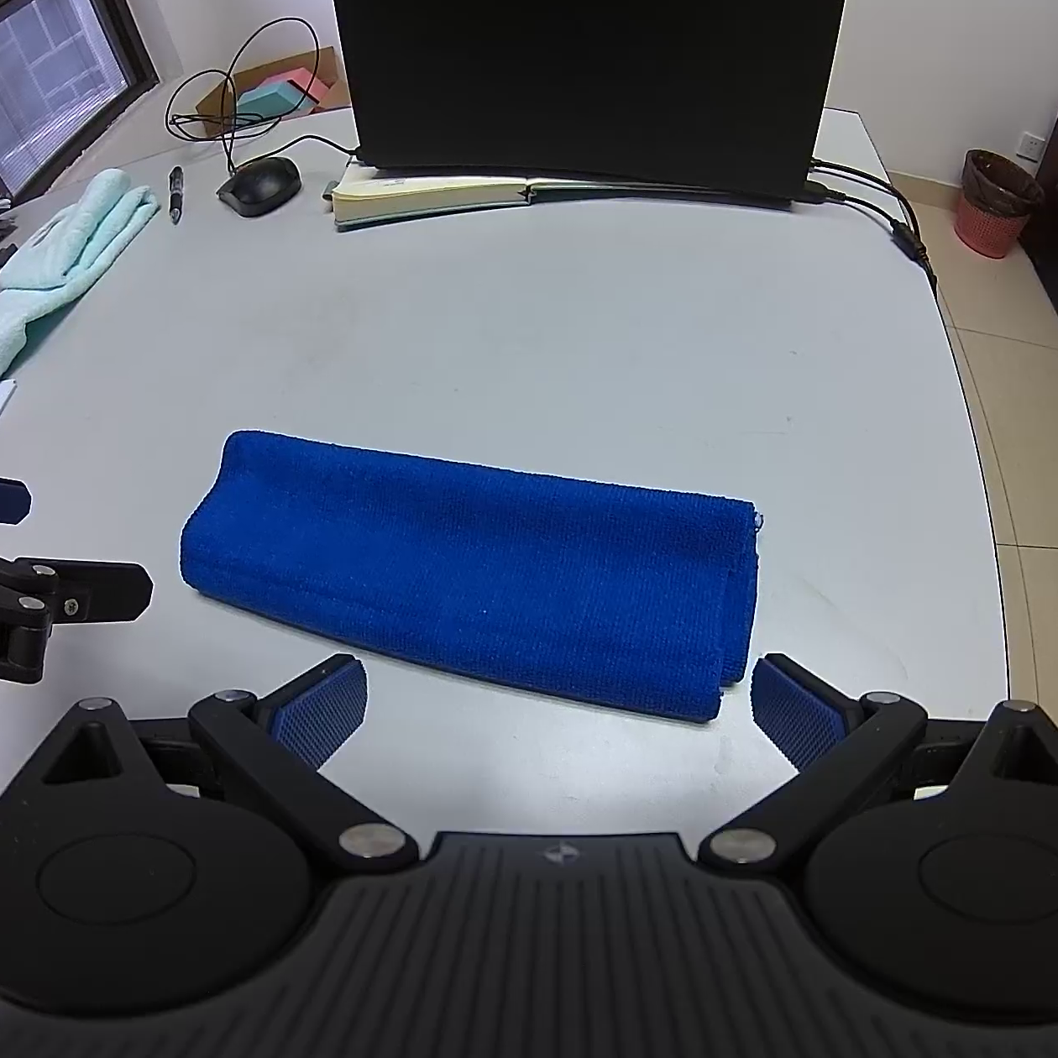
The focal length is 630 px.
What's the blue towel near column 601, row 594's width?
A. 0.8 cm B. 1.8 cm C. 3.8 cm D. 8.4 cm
D
